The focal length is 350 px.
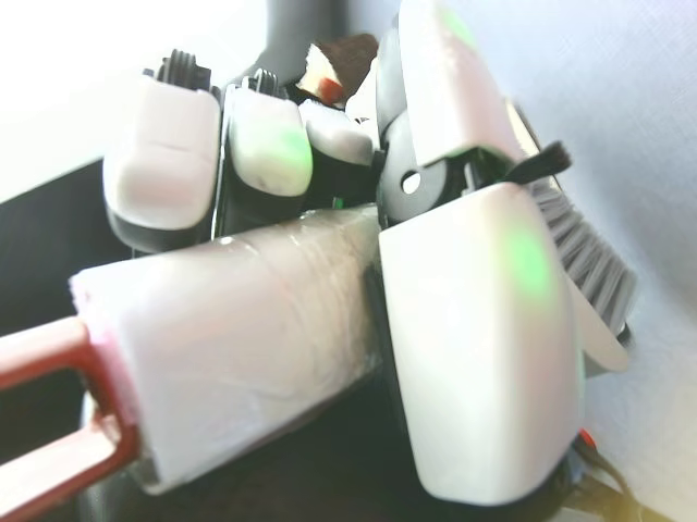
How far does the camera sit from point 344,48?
1.167 ft

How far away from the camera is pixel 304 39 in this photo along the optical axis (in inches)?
17.96

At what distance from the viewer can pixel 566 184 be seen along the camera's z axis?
21.3 centimetres

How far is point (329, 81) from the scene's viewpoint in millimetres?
364

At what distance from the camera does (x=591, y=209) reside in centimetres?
20.4

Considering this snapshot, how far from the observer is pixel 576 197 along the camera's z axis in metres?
0.211
